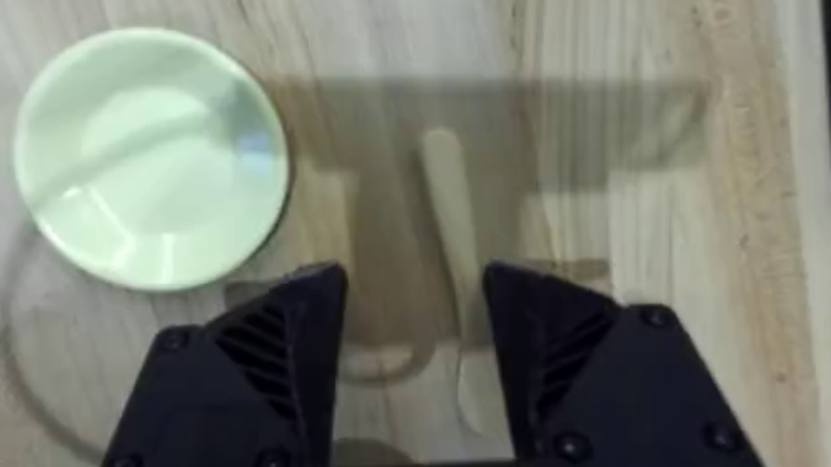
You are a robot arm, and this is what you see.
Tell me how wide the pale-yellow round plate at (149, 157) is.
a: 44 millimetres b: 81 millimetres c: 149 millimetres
b: 81 millimetres
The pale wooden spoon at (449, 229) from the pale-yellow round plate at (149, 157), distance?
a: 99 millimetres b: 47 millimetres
a: 99 millimetres
